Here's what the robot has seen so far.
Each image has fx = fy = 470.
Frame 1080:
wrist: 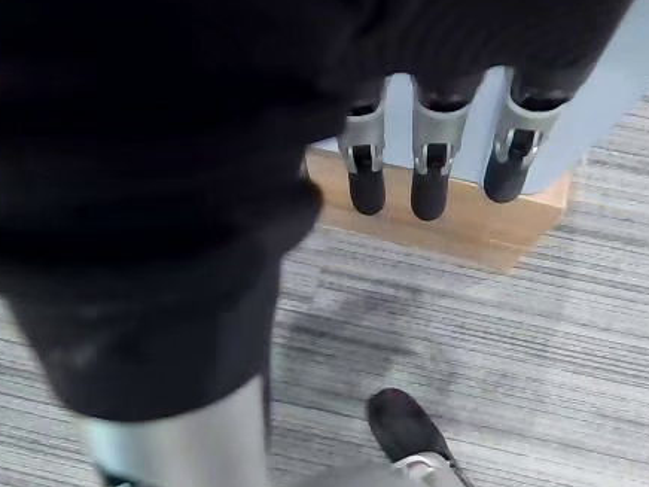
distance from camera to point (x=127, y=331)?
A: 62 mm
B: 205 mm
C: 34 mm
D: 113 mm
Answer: A
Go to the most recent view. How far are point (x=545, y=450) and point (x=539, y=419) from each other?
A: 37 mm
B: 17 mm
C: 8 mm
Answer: A
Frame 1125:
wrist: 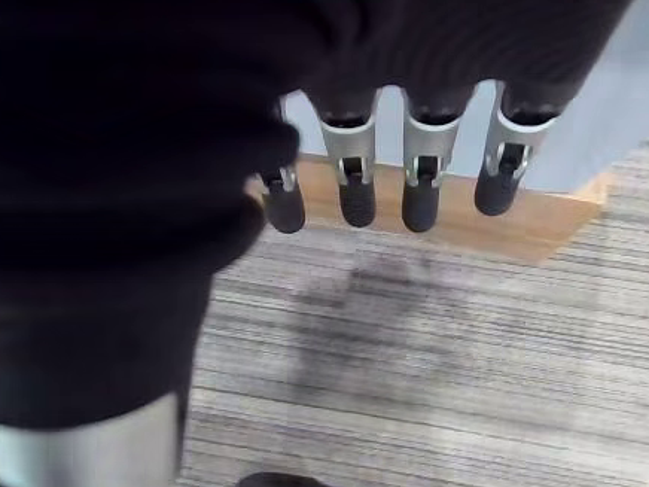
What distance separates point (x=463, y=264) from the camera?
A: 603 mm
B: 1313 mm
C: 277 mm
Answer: A
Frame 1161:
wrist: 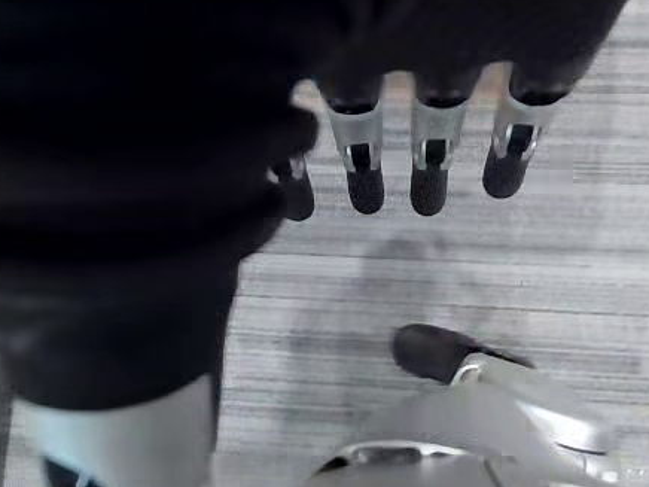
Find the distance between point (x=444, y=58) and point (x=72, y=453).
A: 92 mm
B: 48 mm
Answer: A
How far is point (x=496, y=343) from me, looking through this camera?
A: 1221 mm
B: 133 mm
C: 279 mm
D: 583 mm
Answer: D
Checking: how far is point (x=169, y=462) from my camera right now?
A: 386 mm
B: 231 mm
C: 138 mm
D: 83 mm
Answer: D
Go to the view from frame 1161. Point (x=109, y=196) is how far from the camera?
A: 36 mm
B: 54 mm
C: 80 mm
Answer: B
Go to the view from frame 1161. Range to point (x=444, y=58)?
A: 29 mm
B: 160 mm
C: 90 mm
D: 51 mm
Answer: C
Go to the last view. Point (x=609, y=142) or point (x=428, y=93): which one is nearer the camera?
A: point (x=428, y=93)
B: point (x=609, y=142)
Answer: A
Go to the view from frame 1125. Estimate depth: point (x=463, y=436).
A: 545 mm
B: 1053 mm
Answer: A
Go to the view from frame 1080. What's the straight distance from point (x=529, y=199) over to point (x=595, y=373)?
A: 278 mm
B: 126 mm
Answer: A
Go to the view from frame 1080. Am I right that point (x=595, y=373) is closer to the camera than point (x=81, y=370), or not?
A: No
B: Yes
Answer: A
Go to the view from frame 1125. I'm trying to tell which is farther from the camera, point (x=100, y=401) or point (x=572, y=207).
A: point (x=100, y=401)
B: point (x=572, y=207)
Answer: B
